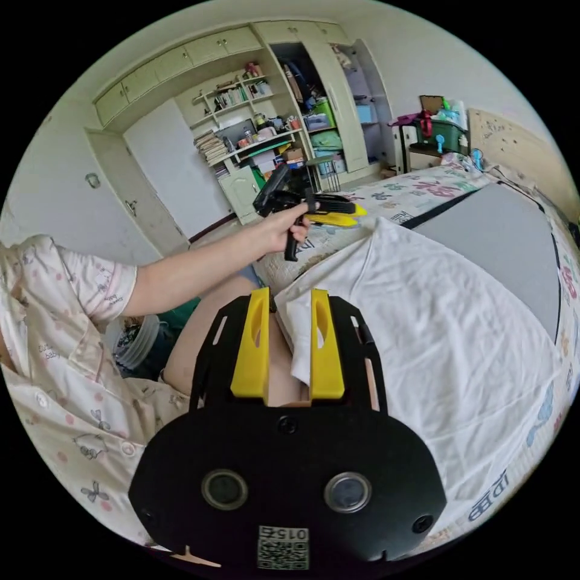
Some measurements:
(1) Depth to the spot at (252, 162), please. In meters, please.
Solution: 2.279 m
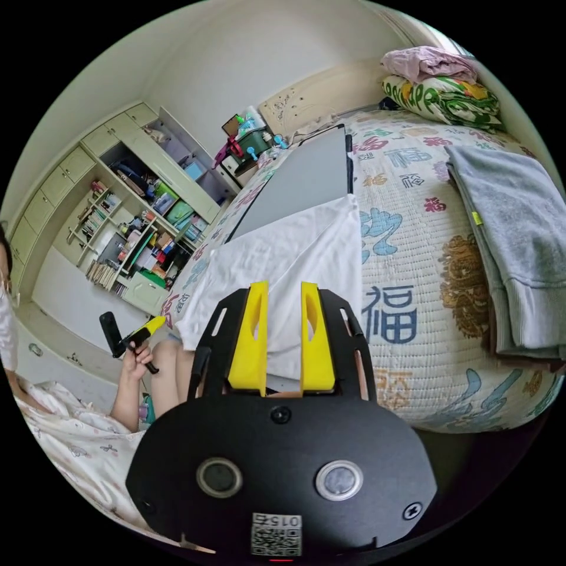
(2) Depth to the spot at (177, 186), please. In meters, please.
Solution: 2.479 m
